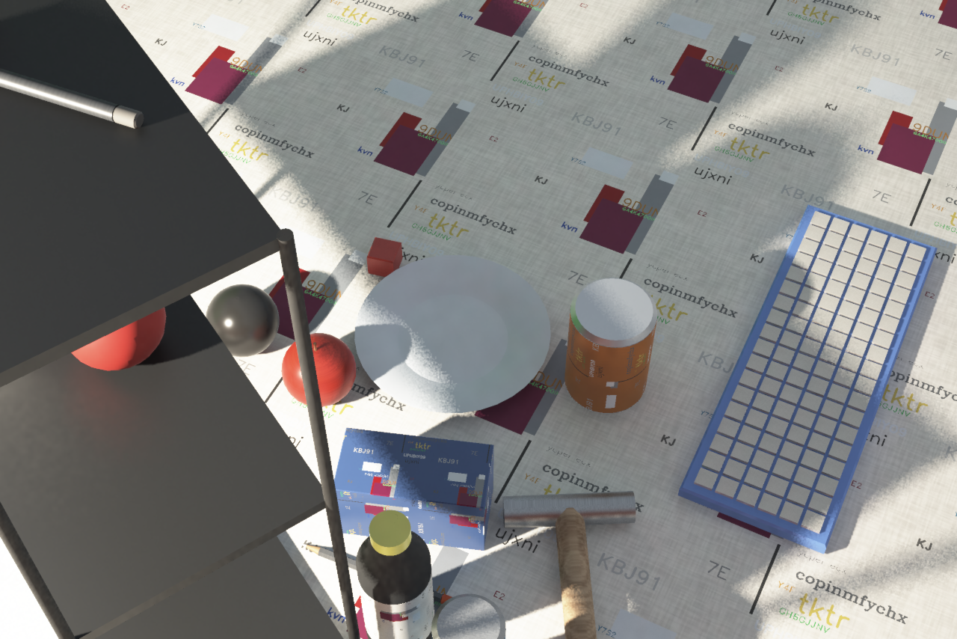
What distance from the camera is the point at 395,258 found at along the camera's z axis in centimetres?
134.2

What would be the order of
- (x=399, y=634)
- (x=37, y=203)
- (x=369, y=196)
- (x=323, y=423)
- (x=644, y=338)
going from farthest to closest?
(x=369, y=196) → (x=644, y=338) → (x=399, y=634) → (x=323, y=423) → (x=37, y=203)

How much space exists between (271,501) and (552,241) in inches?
21.97

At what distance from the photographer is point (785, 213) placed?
1408mm

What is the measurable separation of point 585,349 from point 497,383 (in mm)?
109

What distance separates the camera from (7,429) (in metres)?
0.94

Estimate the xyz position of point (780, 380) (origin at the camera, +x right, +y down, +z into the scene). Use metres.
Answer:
(0.271, 0.055, 1.270)

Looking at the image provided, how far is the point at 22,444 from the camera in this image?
932mm

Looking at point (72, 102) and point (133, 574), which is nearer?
point (72, 102)

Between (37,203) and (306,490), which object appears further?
(306,490)

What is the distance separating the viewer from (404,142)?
1.47 metres

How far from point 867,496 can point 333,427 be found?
0.47 meters

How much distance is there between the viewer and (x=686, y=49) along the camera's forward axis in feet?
5.09

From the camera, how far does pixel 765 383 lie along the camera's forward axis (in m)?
1.26

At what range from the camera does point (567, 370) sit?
4.123 feet

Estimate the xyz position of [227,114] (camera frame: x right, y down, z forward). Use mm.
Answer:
(-265, -216, 1492)

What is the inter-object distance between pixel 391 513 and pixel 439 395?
10.09 inches
